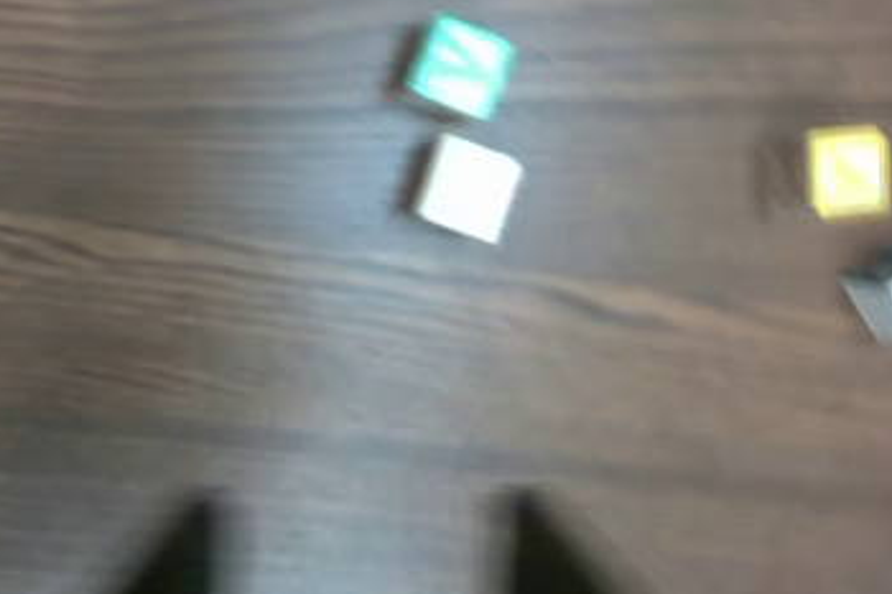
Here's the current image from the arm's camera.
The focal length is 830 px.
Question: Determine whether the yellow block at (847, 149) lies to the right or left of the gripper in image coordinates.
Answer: Right

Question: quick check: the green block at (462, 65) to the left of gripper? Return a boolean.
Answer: False

